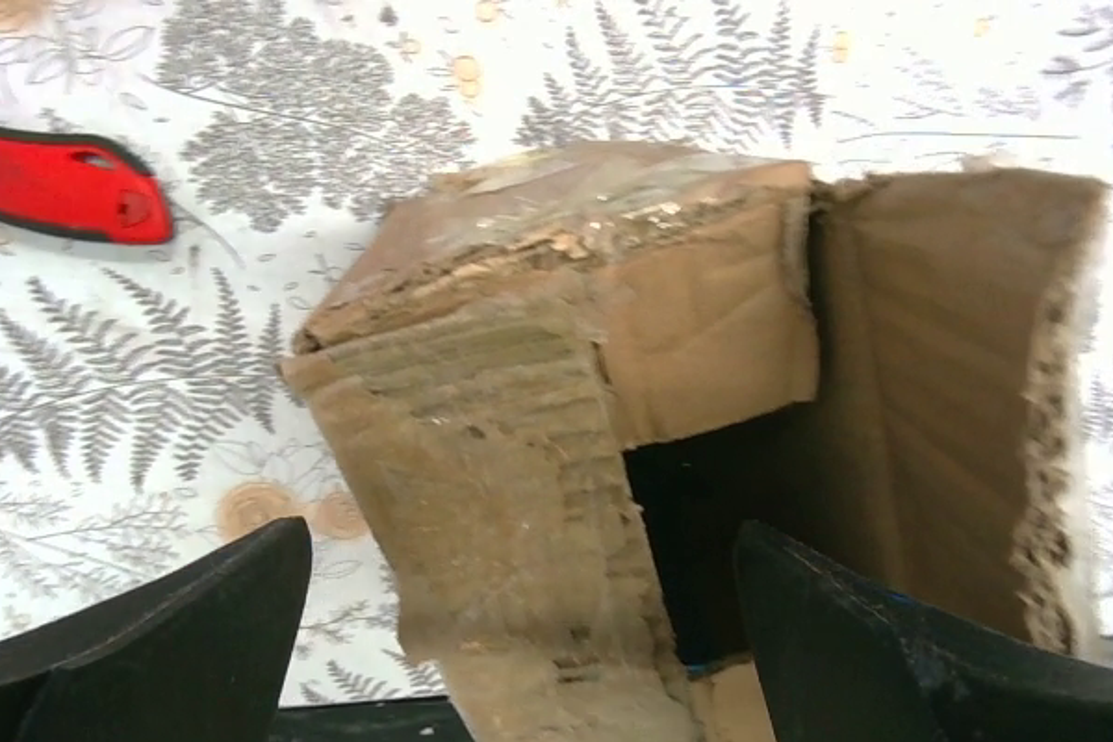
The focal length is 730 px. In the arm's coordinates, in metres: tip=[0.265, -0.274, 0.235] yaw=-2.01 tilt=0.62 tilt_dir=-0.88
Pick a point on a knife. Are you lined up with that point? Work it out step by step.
Knife: at (75, 186)
Spot straight below the gripper: (522, 539)
Error right in the image: about -0.119 m
Error up in the image: about 0.073 m
Image right, in the arm's axes = (cos(yaw), sin(yaw)) = (cos(-2.01), sin(-2.01)) = (-0.425, -0.905)
Image up, in the arm's axes = (-sin(yaw), cos(yaw)) = (0.905, -0.425)
Move = error right * image right + error up * image up = -0.119 * (-0.425, -0.905) + 0.073 * (0.905, -0.425) = (0.117, 0.077) m
New position = tip + move = (0.265, -0.274) + (0.117, 0.077) = (0.382, -0.197) m
Distance to move = sqrt(0.117^2 + 0.077^2) = 0.140 m
Lined up (within 0.02 m)? 0.140 >= 0.02, so no
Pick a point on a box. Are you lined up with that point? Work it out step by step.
Box: at (577, 334)
Spot straight below the gripper: (522, 539)
Error right in the image: about 0.006 m
Error up in the image: about 0.045 m
Image right, in the arm's axes = (cos(yaw), sin(yaw)) = (cos(-2.01), sin(-2.01)) = (-0.425, -0.905)
Image up, in the arm's axes = (-sin(yaw), cos(yaw)) = (0.905, -0.425)
Move = error right * image right + error up * image up = 0.006 * (-0.425, -0.905) + 0.045 * (0.905, -0.425) = (0.038, -0.025) m
New position = tip + move = (0.265, -0.274) + (0.038, -0.025) = (0.303, -0.299) m
Distance to move = sqrt(0.038^2 + (-0.025)^2) = 0.045 m
Lined up (within 0.02 m)? 0.045 >= 0.02, so no
